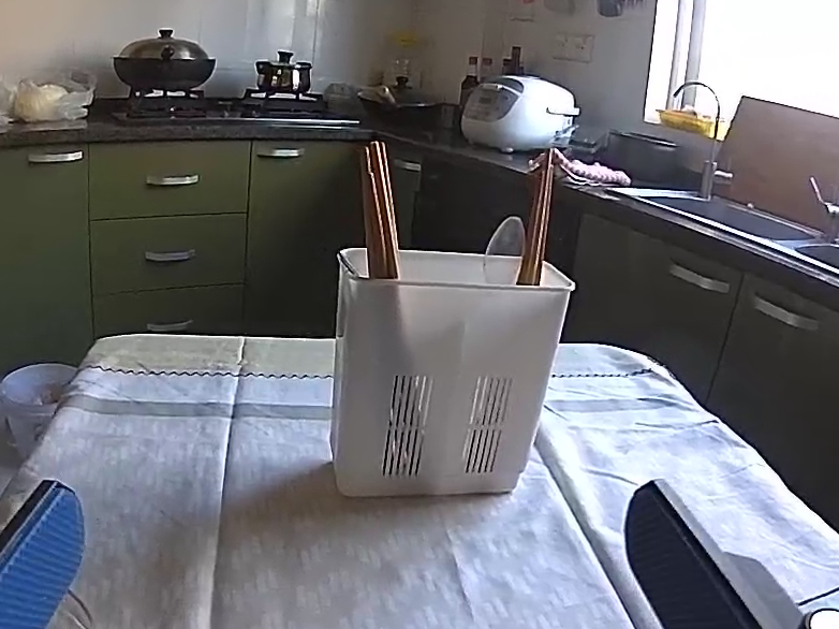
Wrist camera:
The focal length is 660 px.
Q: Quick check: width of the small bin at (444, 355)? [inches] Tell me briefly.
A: Side to side, the width of the small bin at (444, 355) is about 5.5 inches.
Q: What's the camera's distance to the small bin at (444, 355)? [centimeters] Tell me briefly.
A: The small bin at (444, 355) sits 39.9 centimeters from the camera.
